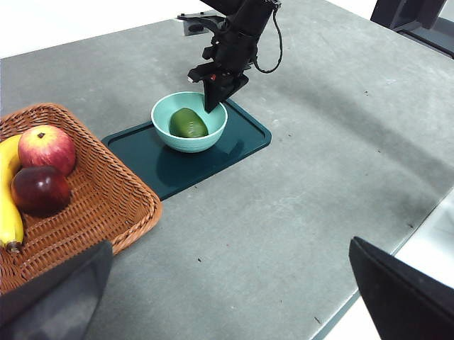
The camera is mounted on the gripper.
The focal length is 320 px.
What's the straight-line gap from fingertip to the brown woven wicker basket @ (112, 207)?
Answer: 36.5 cm.
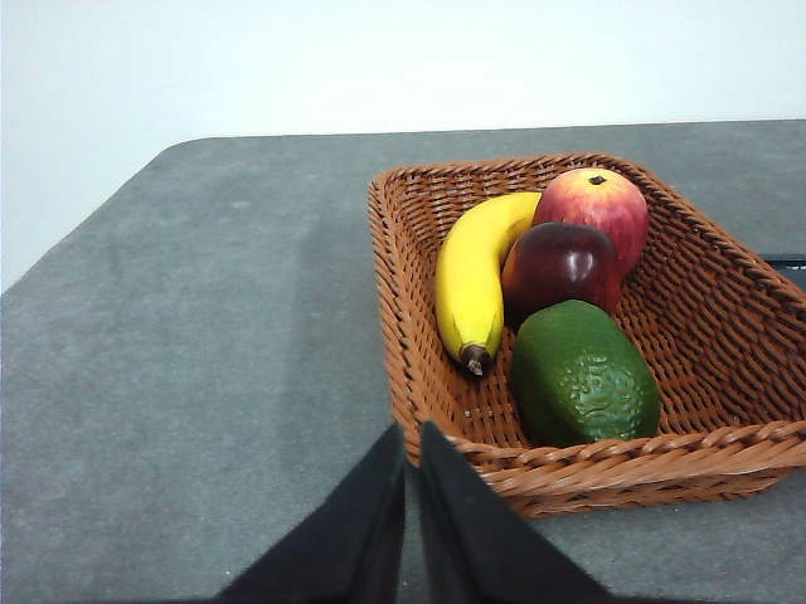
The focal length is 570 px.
What's the straight-line gap from fingertip to the avocado?
Answer: 12.4 cm.
